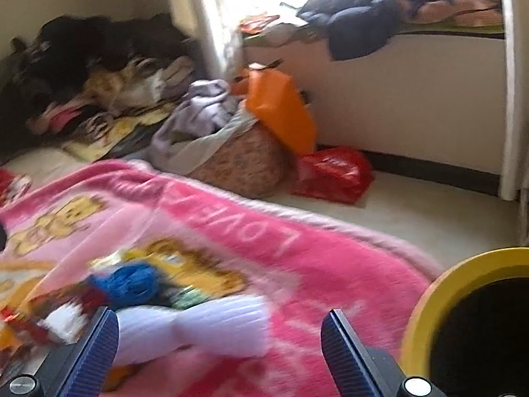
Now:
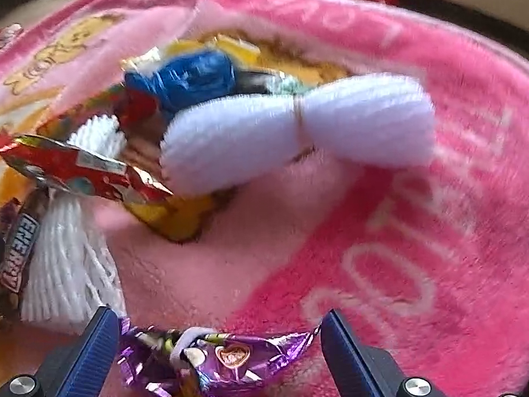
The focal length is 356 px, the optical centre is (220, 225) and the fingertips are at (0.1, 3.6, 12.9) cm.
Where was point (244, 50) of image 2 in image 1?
[170, 264]
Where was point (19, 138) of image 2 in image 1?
[15, 313]
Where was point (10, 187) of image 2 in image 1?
[7, 339]
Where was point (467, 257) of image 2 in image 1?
out of view
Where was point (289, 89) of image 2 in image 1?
[189, 299]
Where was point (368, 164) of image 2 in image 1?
[224, 355]
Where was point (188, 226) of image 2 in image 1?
[114, 382]
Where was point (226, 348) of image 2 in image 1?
out of view
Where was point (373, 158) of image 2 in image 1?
[225, 352]
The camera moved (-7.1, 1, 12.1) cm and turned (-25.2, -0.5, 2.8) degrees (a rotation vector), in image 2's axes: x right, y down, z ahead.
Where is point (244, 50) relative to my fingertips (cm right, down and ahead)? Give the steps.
In image 1: (170, 264)
Lens distortion: noticeable, but triangulation still works here
With the camera's turn undone = (170, 264) rotated by (25.2, 0.5, -2.8) degrees = (169, 105)
Parallax in x = 169 − 244 = -75 px
Pixels from centre = 169 − 220 = -51 px
Depth = (focal length × move right − pixels from centre × move ahead) ÷ parallax = (356 × (-7.1) − (-51) × 12.1) ÷ (-75) = (-2527.6 − (-617.1)) ÷ (-75) = -1910.5 ÷ (-75) = 25.5 cm
Right of the camera ≈ 1.8 cm
Down from the camera ≈ -13.7 cm
From the fingertips = (right, down, depth) − fingertips = (1.8, -13.7, 25.5) − (0.1, 3.6, 12.9) = (1.7, -17.3, 12.6) cm
Is that point where the fingertips would close? no
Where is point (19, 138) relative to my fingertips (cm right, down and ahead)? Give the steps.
In image 1: (15, 313)
Lens distortion: too large to triangulate
Depth ≈ 16.5 cm
Right of the camera ≈ -10.8 cm
Down from the camera ≈ -4.7 cm
From the fingertips = (right, down, depth) − fingertips = (-10.8, -4.7, 16.5) − (0.1, 3.6, 12.9) = (-10.9, -8.3, 3.6) cm
Is that point where the fingertips would close? no
